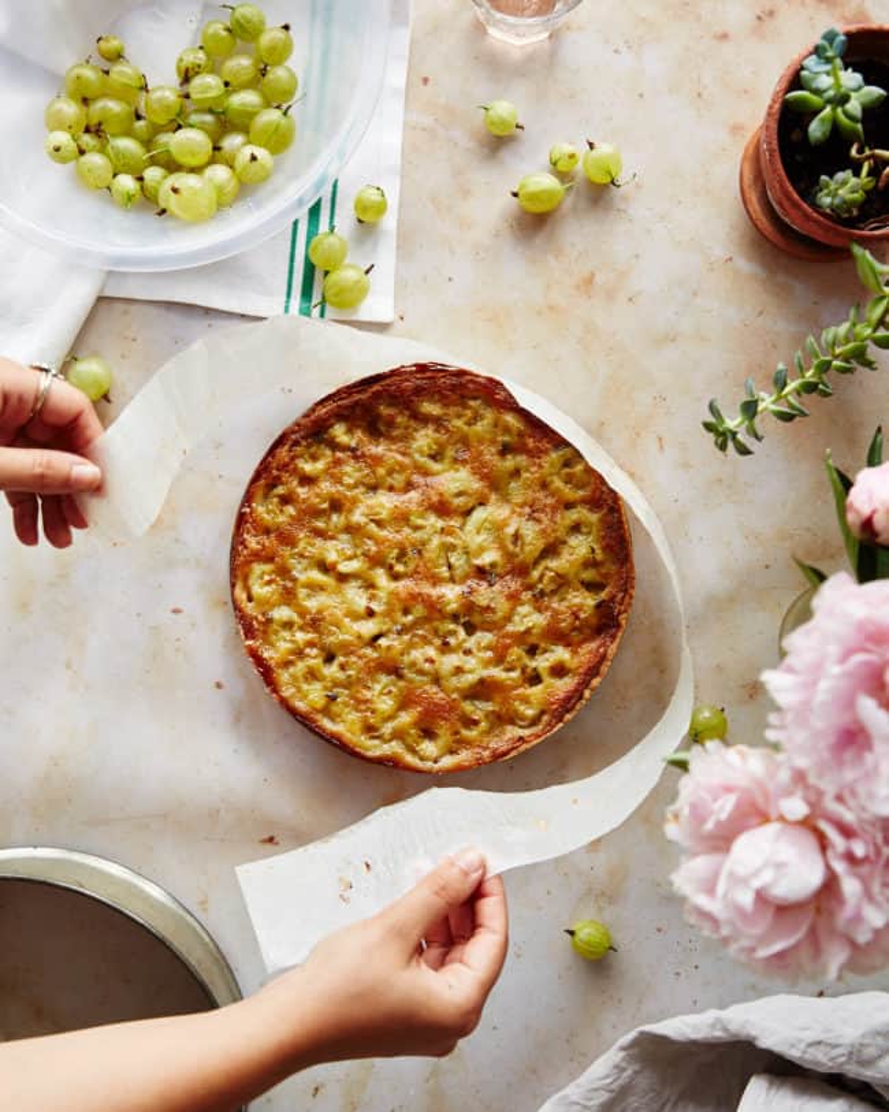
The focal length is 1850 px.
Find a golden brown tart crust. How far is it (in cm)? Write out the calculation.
Location: (428, 572)
Endpoints: (292, 424), (568, 717)
Size in the image = √((568 - 292)² + (717 - 424)²) = 403 px
Actual size ≈ 21.5 cm
Distance = focal length · actual size / size in the image = 1850 · 21.5 / 403 = 98.7 cm
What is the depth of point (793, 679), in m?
0.679
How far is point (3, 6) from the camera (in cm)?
98.8
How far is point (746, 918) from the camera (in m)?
0.686
